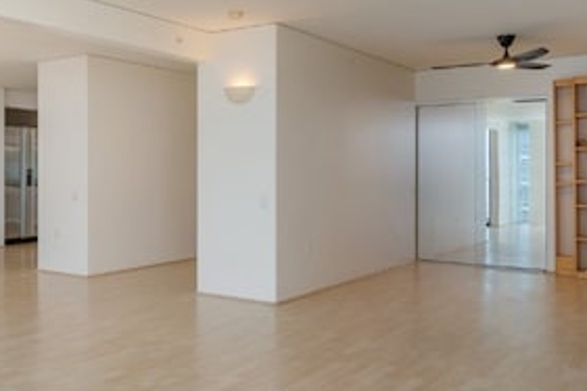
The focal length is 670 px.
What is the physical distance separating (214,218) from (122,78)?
250cm

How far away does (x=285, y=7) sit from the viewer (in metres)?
5.75

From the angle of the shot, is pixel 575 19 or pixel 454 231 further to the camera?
pixel 454 231

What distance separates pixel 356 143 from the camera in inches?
323

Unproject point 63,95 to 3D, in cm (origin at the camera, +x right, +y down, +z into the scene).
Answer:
(-283, -124, 781)

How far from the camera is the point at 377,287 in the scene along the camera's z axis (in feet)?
25.3

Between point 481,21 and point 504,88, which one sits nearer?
point 481,21

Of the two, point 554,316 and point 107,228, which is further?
point 107,228

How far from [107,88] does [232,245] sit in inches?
107

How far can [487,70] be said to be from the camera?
31.5 feet

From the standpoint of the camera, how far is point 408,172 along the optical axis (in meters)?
9.78

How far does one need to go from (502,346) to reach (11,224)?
816 cm

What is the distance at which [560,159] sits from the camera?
9.20 metres

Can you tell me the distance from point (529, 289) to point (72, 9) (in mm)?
5702

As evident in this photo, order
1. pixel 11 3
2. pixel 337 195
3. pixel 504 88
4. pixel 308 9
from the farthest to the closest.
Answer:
pixel 504 88, pixel 337 195, pixel 308 9, pixel 11 3

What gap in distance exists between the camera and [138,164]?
27.7 feet

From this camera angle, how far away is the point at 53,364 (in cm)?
426

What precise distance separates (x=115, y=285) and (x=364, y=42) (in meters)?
3.83

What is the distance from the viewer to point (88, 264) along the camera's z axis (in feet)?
25.2

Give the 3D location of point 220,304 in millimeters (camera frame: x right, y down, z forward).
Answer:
(-729, 1048, 6444)

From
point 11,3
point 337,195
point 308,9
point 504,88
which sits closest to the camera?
point 11,3

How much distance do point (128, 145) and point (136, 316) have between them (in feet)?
10.2

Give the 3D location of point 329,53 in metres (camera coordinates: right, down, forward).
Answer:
(0.34, -1.56, 7.50)
